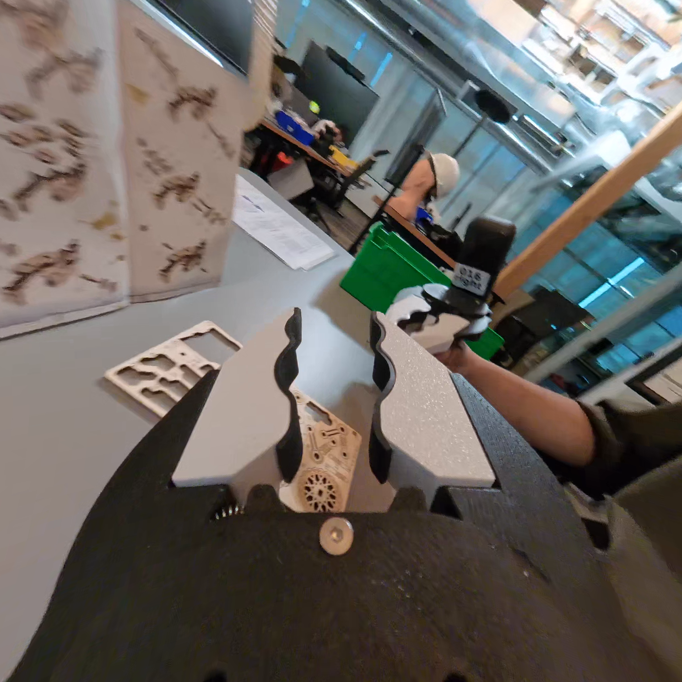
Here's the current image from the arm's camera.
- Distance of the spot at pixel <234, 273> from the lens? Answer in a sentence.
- The camera sees the spot at pixel <234, 273> at a depth of 0.321m.
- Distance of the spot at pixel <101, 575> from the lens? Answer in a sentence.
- The camera sees the spot at pixel <101, 575> at a depth of 0.049m.
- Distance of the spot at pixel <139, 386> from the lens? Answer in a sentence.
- The camera sees the spot at pixel <139, 386> at a depth of 0.167m.
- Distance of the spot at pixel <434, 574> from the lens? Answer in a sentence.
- The camera sees the spot at pixel <434, 574> at a depth of 0.046m.
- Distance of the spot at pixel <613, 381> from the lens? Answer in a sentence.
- The camera sees the spot at pixel <613, 381> at a depth of 2.529m.
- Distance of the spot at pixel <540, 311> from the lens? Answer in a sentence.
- The camera sees the spot at pixel <540, 311> at a depth of 2.205m.
